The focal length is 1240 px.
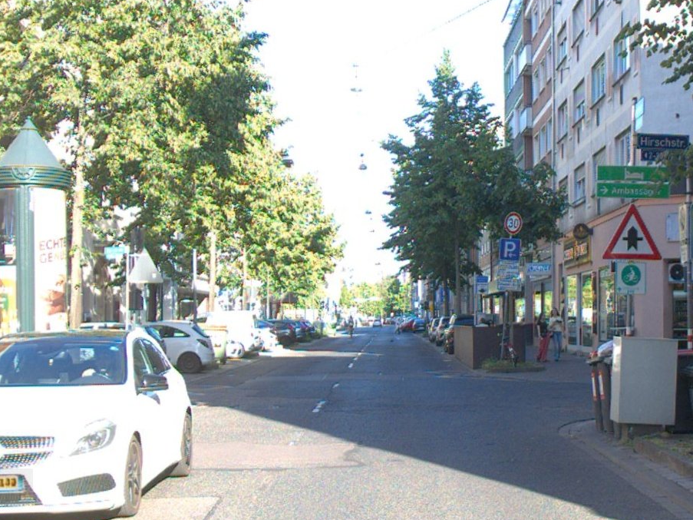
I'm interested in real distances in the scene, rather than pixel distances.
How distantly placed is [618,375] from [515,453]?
198 centimetres

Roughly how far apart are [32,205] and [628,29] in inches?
605

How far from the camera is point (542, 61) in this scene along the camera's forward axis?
55.8 m

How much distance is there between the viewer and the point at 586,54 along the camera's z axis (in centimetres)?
4337

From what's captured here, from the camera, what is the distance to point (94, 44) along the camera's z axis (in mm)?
28819

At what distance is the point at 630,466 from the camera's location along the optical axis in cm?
1300

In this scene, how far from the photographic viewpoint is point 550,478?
12.0m

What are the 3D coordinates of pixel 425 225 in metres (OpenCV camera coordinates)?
(4.05, -1.67, 62.99)

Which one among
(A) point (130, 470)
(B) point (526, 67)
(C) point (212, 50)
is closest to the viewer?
(A) point (130, 470)

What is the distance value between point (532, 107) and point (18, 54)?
33.9 metres

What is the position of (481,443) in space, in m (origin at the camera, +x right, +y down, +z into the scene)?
(1.68, 2.18, 15.30)

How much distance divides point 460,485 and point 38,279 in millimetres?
16075

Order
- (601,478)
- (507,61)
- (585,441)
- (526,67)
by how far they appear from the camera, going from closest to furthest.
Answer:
(601,478) → (585,441) → (526,67) → (507,61)

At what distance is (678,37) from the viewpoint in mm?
13654

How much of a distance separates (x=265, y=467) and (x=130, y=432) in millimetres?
3478

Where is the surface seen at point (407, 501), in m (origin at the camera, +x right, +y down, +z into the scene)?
(0.52, 1.97, 10.49)

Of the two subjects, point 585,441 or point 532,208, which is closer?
point 585,441

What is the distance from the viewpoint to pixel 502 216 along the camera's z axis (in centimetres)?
3615

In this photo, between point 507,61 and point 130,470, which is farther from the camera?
point 507,61

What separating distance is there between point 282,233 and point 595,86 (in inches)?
944

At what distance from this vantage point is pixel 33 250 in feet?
84.8

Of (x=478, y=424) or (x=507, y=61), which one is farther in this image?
(x=507, y=61)

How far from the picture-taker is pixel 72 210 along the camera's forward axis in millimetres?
31199
